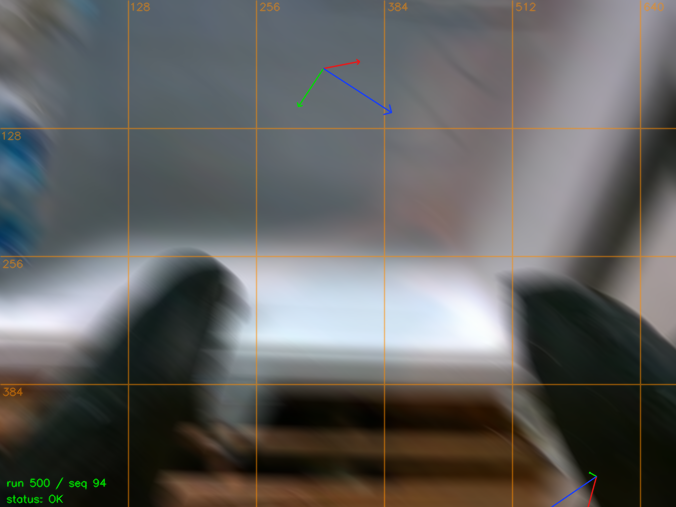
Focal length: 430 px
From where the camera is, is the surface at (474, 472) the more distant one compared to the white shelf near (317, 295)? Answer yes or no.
No
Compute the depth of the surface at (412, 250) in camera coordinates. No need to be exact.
15 inches
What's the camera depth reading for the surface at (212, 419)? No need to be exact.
10 inches
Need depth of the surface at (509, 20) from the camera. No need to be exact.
12 inches
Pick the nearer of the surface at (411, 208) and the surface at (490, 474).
The surface at (490, 474)
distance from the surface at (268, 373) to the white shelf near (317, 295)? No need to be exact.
3 inches
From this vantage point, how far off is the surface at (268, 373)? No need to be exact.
10 inches
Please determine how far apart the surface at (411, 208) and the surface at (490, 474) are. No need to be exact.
10 inches
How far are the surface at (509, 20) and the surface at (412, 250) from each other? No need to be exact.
7 inches
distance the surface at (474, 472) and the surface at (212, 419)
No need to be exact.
6 inches
